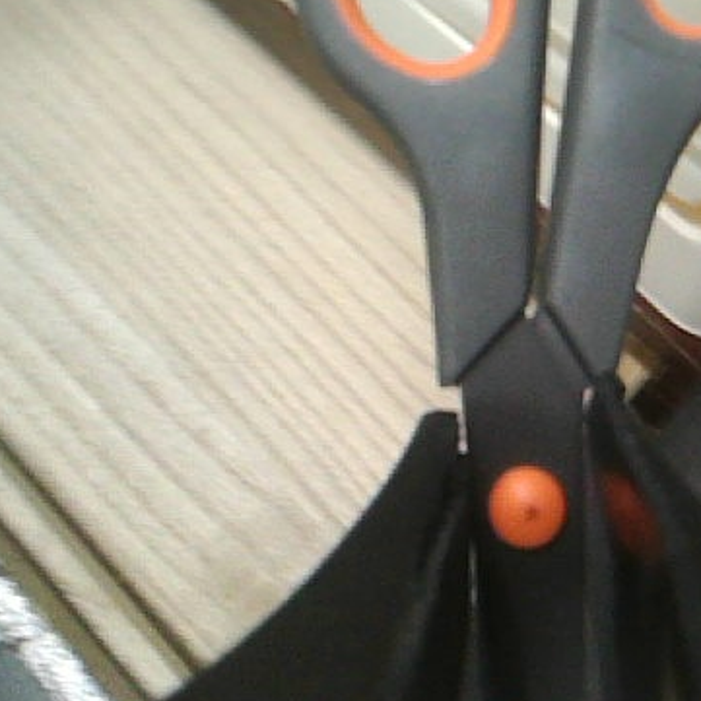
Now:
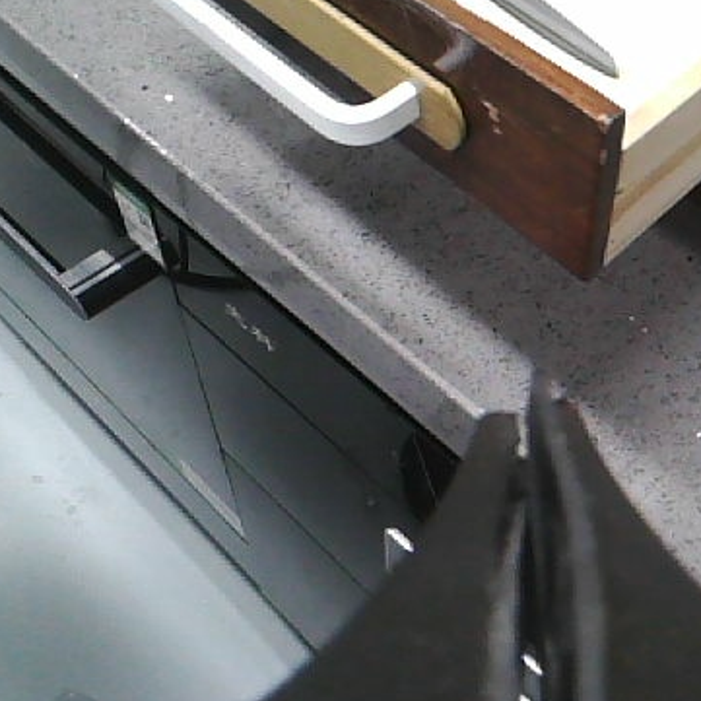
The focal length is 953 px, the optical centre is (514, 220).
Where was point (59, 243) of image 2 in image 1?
out of view
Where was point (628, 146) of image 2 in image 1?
out of view
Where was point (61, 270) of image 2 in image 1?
out of view
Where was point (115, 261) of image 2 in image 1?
out of view
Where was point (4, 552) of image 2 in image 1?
out of view
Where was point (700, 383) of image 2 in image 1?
out of view
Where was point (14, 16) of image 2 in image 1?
out of view
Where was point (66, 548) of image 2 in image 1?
out of view
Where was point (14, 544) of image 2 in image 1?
out of view
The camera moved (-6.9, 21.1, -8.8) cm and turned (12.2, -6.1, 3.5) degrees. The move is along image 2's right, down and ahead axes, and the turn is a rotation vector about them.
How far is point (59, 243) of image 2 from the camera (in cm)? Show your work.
In image 1: out of view, so can't triangulate
Estimated depth ~ 74.2 cm
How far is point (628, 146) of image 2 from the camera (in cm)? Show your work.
In image 1: out of view, so can't triangulate
Estimated depth ~ 28.5 cm
